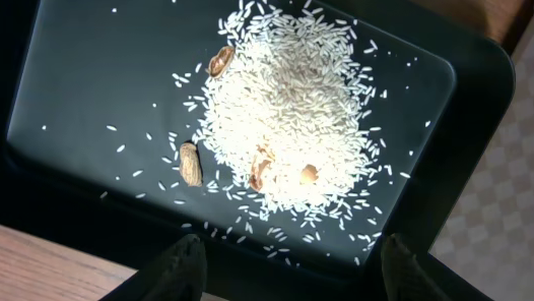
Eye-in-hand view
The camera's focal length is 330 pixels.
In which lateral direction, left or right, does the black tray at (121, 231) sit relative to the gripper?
left

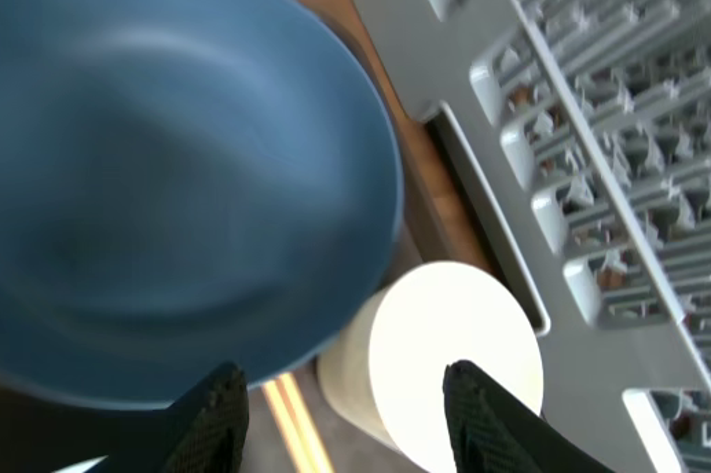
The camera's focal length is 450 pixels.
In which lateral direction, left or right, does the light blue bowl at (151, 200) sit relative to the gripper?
left

